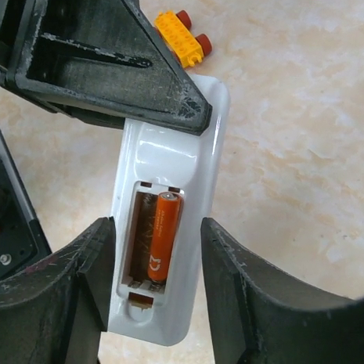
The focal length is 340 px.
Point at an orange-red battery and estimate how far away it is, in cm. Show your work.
Position in the image: (163, 235)
Edges: (154, 282), (171, 192)
Size in pixels = sqrt((171 - 154)^2 + (282 - 192)^2) = 92 px
True size ≈ 4.3 cm
Distance from the camera = focal length * true size / size in pixels = 340 * 4.3 / 92 = 15.9 cm
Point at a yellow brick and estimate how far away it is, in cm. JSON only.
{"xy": [182, 35], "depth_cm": 45.6}
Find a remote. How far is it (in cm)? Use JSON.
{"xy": [204, 161], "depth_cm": 15.6}
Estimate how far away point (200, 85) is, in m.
0.15
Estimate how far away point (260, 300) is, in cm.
6.5
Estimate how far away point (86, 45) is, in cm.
14.6
